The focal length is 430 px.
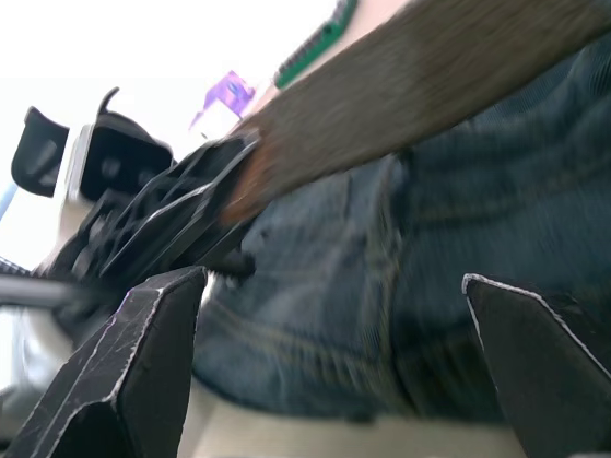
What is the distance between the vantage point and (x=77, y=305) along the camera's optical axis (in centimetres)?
13.5

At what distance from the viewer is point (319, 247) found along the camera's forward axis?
238mm

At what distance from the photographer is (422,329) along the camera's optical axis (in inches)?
5.30

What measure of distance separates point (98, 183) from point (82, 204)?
12mm

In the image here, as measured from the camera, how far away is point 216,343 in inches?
10.40

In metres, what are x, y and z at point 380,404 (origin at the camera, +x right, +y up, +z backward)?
(0.026, -0.061, -0.146)

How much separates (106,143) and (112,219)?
5.2cm

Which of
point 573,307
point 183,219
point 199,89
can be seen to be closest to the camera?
point 573,307

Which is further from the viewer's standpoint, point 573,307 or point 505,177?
point 505,177

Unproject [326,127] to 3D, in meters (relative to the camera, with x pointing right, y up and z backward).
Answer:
(0.005, 0.026, -0.111)

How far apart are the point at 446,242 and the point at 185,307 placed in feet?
0.334

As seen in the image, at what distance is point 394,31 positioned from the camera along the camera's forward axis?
99 mm

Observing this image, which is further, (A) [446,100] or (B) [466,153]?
(B) [466,153]

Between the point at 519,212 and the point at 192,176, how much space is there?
0.358 ft

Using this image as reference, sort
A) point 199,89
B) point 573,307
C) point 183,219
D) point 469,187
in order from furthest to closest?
point 199,89
point 469,187
point 183,219
point 573,307

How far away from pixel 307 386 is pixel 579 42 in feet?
0.487

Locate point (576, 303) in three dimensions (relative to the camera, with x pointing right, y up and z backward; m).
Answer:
(0.048, -0.013, -0.074)

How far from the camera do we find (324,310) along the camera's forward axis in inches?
7.28

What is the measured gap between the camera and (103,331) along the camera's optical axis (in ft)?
0.231

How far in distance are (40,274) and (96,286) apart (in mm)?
17

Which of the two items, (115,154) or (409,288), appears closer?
(409,288)

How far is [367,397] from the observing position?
15.1cm

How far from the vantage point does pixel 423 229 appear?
16.3 centimetres
